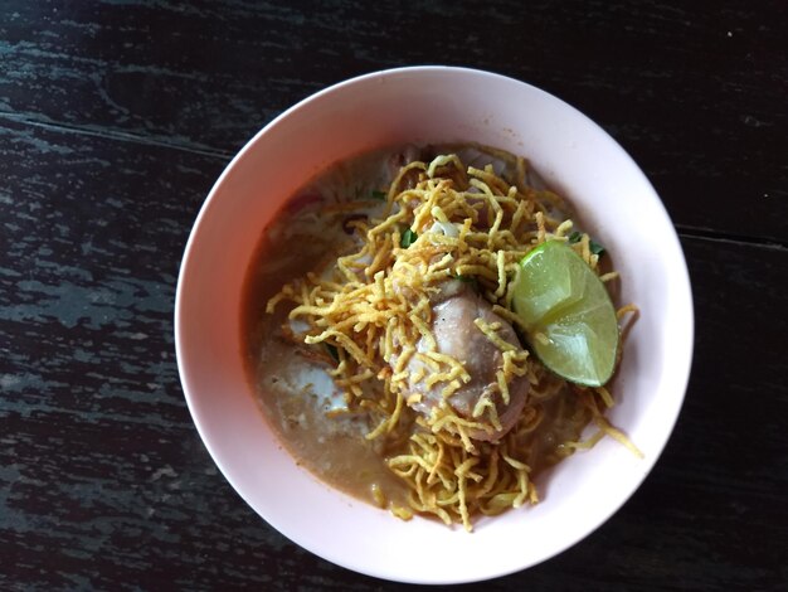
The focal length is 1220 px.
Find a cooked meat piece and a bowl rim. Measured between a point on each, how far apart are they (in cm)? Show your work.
Cooked meat piece: pixel (472, 359), depth ≈ 39.7 cm
Bowl rim: pixel (340, 88), depth ≈ 40.3 cm
Difference in the image plane ≈ 9.9 cm
Depth difference = 40.3 - 39.7 = 0.6 cm
Total distance = √(difference in the image plane² + depth difference²) = √(9.9² + 0.6²) = 9.9 cm
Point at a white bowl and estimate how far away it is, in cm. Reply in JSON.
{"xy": [402, 124], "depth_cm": 42.3}
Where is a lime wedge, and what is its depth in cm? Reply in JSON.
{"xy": [567, 314], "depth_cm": 40.2}
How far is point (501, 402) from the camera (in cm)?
39.9
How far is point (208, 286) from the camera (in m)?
0.413
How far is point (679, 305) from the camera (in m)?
0.395
